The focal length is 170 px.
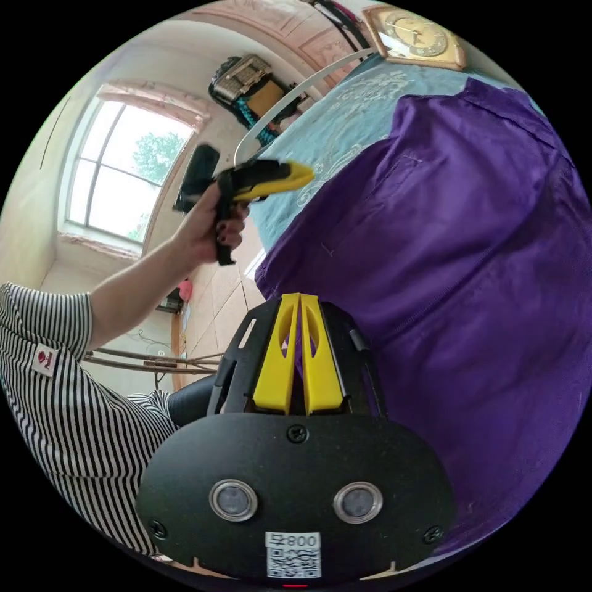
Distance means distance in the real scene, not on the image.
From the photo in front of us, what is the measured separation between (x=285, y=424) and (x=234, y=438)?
17mm

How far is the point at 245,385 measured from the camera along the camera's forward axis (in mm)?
64

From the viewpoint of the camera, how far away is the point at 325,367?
73 mm

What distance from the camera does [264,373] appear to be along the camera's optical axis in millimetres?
69

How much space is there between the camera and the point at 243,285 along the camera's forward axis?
1.793 metres

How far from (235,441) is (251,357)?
0.038m

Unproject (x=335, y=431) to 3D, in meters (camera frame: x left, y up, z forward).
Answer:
(-0.011, -0.041, 0.045)

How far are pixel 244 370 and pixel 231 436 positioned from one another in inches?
1.19

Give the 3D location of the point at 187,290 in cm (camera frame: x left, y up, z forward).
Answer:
(227.1, 22.2, 311.1)

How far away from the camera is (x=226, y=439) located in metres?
0.041

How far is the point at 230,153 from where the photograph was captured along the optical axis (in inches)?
84.63

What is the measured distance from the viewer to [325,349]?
3.18 inches

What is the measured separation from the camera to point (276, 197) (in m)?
0.418

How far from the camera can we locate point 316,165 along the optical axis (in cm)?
34.6

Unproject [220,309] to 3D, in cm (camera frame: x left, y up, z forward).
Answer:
(99.6, -10.2, 205.7)

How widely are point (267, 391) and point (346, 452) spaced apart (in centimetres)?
3.7
